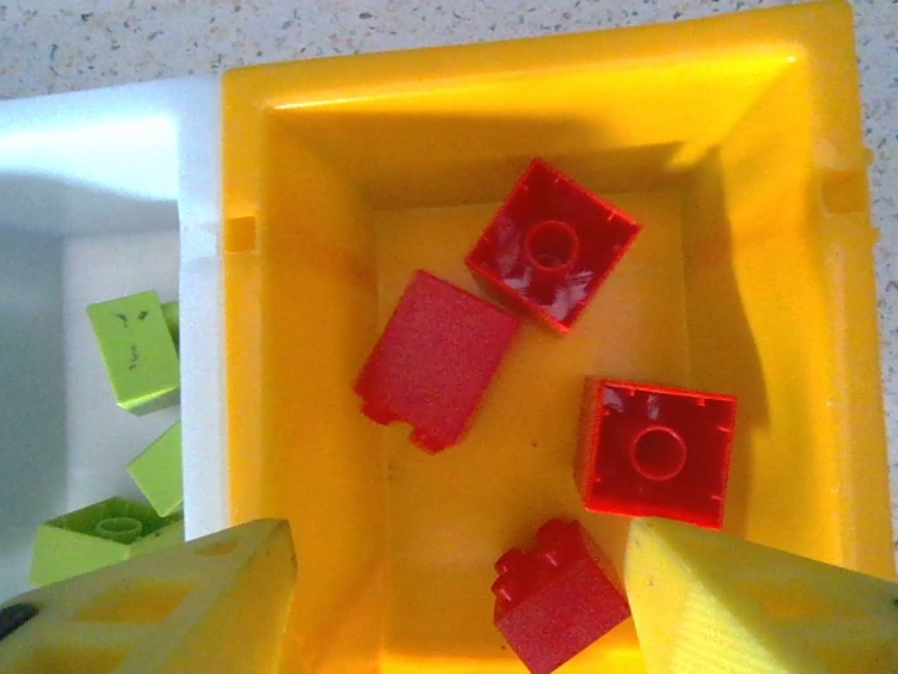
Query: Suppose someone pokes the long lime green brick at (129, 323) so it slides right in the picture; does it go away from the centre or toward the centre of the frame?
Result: Toward the centre.
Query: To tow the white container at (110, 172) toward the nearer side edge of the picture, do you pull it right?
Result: No.
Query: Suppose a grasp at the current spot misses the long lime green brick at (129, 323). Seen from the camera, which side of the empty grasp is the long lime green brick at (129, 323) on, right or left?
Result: Left.
